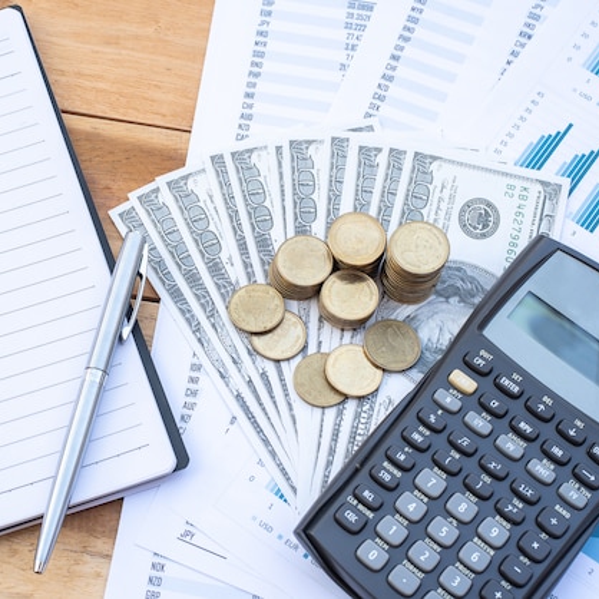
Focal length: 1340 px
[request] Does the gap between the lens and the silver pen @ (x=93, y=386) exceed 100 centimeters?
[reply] no
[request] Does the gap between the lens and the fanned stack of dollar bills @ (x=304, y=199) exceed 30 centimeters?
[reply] yes
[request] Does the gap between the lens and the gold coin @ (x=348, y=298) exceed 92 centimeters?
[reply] no
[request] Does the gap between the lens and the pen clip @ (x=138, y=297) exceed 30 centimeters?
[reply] yes
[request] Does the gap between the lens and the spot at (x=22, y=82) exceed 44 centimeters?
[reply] yes
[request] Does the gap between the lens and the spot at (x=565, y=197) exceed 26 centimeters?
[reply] yes
